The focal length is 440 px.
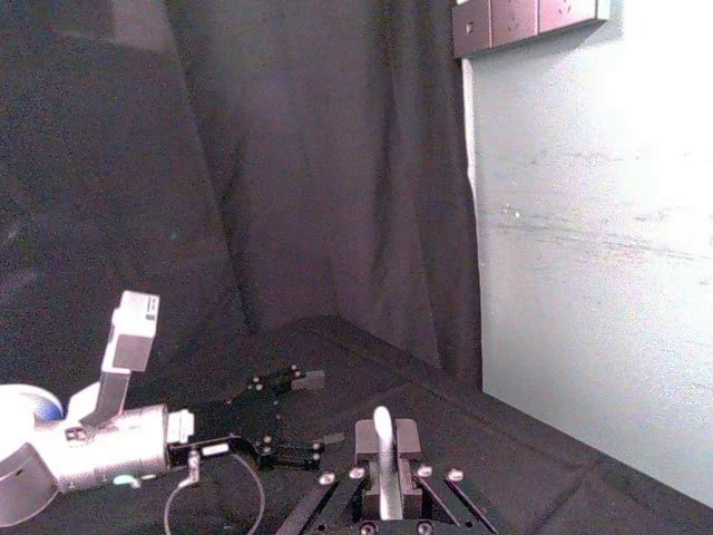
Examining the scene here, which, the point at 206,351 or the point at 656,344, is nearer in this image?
the point at 656,344

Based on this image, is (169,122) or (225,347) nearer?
(169,122)

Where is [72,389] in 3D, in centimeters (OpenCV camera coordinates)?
(-48.9, 21.0, 75.1)

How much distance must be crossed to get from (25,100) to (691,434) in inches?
43.76

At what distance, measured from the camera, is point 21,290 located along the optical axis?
2.226 ft

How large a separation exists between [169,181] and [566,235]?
0.68 metres

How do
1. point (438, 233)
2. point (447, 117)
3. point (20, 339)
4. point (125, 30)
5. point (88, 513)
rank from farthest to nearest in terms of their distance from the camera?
point (438, 233), point (447, 117), point (20, 339), point (125, 30), point (88, 513)

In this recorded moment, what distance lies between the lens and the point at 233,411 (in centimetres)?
40.5

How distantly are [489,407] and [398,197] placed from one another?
46.8 centimetres

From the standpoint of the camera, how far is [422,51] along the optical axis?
813 mm

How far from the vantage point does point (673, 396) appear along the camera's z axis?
68.0 centimetres

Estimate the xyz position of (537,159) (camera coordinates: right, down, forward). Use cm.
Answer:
(32.0, -19.0, 76.9)

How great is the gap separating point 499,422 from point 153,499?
40.9 centimetres

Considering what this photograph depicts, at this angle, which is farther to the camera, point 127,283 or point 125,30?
point 127,283

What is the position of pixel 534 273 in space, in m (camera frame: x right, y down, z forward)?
(0.339, 0.011, 0.833)

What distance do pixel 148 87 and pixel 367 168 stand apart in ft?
1.31

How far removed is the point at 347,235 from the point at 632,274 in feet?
1.66

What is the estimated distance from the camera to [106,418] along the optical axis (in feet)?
1.11

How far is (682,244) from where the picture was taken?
0.62 meters

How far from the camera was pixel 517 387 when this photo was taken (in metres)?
0.94

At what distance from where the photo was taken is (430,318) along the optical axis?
3.175 feet

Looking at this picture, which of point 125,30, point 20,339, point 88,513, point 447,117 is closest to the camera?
point 88,513

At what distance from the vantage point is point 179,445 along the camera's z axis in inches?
14.62
